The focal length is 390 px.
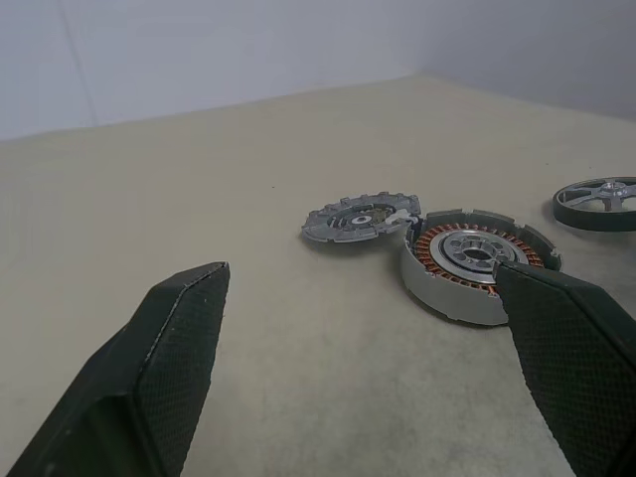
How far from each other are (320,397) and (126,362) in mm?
125

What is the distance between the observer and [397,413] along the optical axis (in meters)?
0.164

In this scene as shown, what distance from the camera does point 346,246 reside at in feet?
0.902

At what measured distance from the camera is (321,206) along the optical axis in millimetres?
327

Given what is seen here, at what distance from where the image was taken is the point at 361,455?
14.7 cm

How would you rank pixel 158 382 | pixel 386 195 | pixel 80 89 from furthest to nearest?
pixel 80 89 → pixel 386 195 → pixel 158 382

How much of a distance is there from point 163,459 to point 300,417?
0.353 ft

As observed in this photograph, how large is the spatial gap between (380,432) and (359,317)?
0.225 ft

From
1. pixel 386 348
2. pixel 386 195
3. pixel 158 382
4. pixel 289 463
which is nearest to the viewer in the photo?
pixel 158 382

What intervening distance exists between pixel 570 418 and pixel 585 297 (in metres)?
0.022

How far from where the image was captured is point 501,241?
233 millimetres

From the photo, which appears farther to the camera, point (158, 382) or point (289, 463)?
point (289, 463)

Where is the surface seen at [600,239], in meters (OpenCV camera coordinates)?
(0.204, -0.001, 0.279)

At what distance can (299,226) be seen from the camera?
302mm

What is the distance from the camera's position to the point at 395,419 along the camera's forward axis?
16.2 centimetres

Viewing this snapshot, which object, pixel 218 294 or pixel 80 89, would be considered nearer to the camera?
pixel 218 294

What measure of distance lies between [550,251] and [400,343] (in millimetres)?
99

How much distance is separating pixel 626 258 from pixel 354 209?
18.7cm

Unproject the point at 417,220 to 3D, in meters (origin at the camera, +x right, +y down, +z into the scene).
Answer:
(0.065, -0.014, 0.254)

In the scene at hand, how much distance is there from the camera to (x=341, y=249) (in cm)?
27.1

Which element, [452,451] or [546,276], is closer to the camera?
[546,276]

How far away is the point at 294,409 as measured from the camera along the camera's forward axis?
0.166 meters

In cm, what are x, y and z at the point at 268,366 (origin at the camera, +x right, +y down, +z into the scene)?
(-2.3, 5.9, 18.4)
